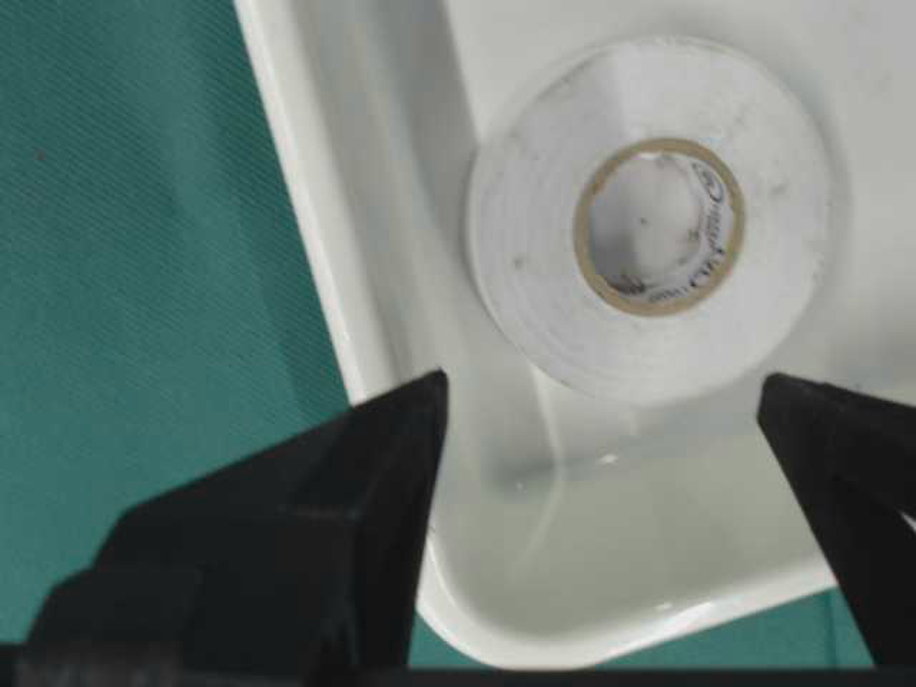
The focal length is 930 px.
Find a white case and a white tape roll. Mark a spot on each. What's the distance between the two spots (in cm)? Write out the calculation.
White case: at (308, 186), depth ≈ 15.9 cm
White tape roll: at (530, 244), depth ≈ 18.9 cm
Offset across the image ≈ 4.1 cm
Depth offset = 18.9 - 15.9 = 3.0 cm
Total distance = √(offset across the image² + depth offset²) = √(4.1² + 3.0²) = 5.1 cm
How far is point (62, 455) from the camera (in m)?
0.20
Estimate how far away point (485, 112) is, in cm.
20.1
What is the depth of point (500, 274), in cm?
19.0
